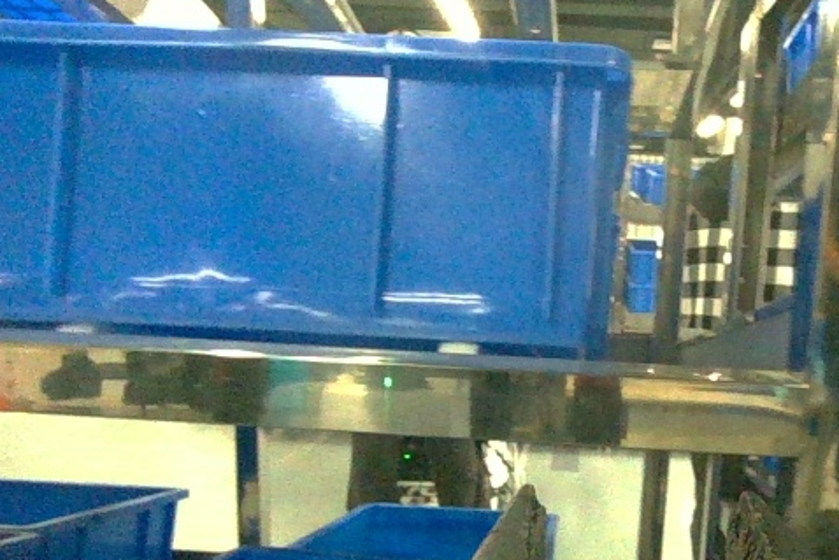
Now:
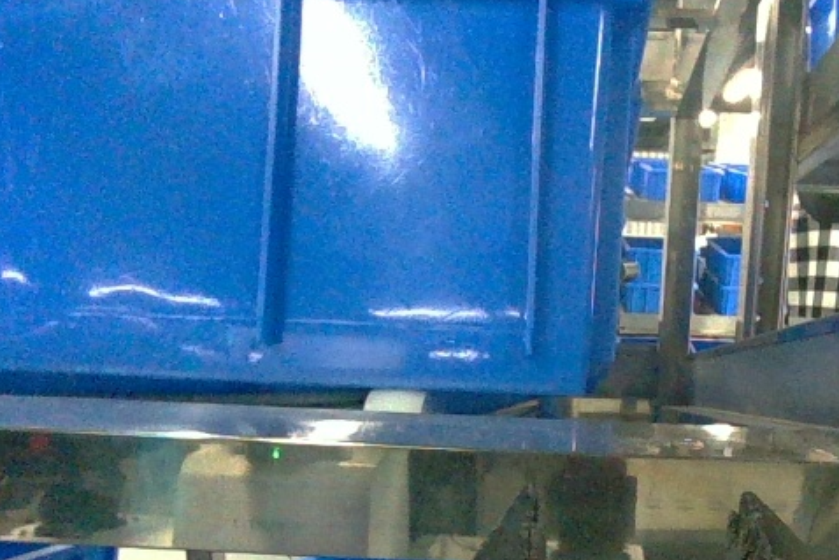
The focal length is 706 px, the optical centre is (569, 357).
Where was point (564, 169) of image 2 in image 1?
[571, 198]
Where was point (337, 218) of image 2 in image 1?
[421, 229]
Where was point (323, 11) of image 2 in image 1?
[414, 93]
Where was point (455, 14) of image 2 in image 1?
[501, 95]
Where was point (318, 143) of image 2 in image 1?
[409, 178]
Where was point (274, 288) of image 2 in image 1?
[379, 275]
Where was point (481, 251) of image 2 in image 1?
[516, 252]
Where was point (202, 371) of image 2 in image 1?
[330, 329]
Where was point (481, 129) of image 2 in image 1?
[517, 171]
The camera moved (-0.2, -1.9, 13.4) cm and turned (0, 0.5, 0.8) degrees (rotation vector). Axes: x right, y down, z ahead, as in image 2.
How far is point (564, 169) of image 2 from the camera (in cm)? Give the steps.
In image 1: (571, 198)
Lens distortion: small
Corrected for the turn = (571, 198) rotated by (0, -0.5, -0.8) degrees = (563, 198)
Parallax in y = 198 - 169 = 29 px
Pixels from centre = 198 - 357 = -159 px
Depth = (focal length * move down - pixels from centre * move ahead) / parallax = (706 * (-1.9) - (-159) * 13.4) / 29 = (-1341.4 - (-2130.6)) / 29 = 789.2 / 29 = 27.2 cm
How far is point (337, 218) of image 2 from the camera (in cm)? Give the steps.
In image 1: (421, 229)
Lens distortion: small
Corrected for the turn = (421, 229) rotated by (0, -0.5, -0.8) degrees = (413, 231)
Parallax in x = 413 - 337 = 76 px
Pixels from centre = 413 - 569 = -156 px
Depth = (focal length * move right - pixels from centre * move ahead) / parallax = (706 * (-0.2) - (-156) * 13.4) / 76 = (-141.2 - (-2090.4)) / 76 = 1949.2 / 76 = 25.6 cm
